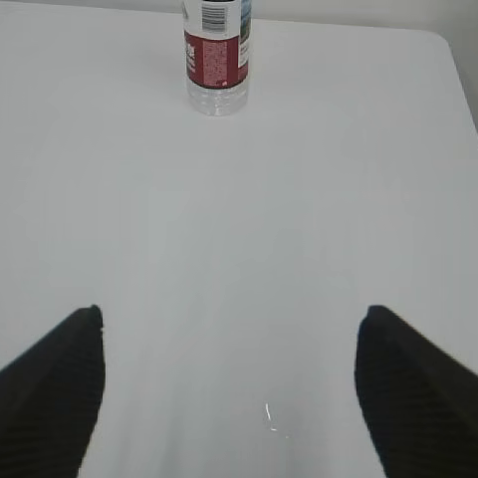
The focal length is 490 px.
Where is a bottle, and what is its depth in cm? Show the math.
Pixel: (217, 56)
Opposite edges: (185, 58), (248, 58)
Apparent size = 248 − 185 = 63 px
Real size ≈ 6.0 cm
Depth = focal length × real size ÷ apparent size = 490 × 6.0 ÷ 63 = 46.7 cm
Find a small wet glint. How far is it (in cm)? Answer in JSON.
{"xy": [268, 416], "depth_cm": 32.4}
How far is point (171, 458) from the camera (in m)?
0.307
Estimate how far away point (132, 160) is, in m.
0.463
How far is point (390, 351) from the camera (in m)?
0.098
